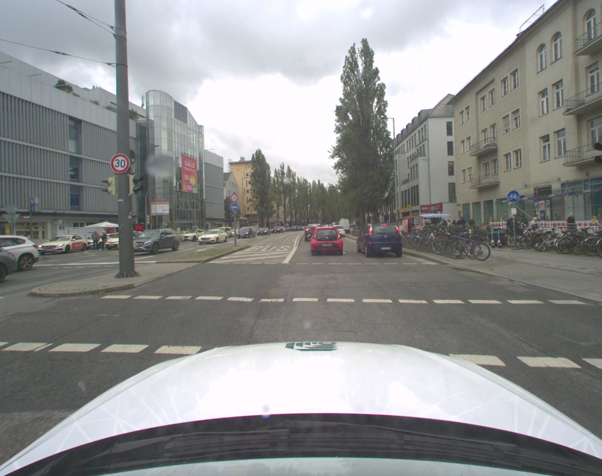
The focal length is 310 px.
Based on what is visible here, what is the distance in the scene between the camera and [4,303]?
23.7 ft

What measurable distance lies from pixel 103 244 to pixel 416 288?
1147 inches

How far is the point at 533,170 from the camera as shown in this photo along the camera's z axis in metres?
28.0

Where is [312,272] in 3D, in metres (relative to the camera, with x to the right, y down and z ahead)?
(0.38, 1.08, 10.23)

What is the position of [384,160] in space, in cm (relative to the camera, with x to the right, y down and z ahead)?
(1294, -1185, 4785)

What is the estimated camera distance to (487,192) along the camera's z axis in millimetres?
35722

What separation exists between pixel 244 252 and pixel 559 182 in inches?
1024

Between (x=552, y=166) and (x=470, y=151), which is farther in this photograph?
(x=470, y=151)

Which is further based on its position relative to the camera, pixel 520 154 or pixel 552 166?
pixel 520 154

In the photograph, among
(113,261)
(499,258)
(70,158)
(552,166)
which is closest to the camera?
(499,258)

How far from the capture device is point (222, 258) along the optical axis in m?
15.4

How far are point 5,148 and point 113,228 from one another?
47.1 ft

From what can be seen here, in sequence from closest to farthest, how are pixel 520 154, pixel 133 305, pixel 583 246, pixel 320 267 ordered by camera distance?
pixel 133 305
pixel 320 267
pixel 583 246
pixel 520 154

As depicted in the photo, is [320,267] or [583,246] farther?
[583,246]

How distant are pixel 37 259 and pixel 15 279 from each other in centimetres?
488

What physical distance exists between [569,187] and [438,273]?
77.3 ft

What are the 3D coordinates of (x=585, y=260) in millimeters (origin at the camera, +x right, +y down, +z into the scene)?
(9429, 738, 10211)

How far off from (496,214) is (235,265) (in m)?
32.7

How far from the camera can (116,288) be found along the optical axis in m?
7.86

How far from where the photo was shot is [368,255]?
14.3 metres

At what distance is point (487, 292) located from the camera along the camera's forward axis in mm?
6807

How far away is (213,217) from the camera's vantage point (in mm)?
78527

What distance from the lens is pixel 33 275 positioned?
42.8 feet
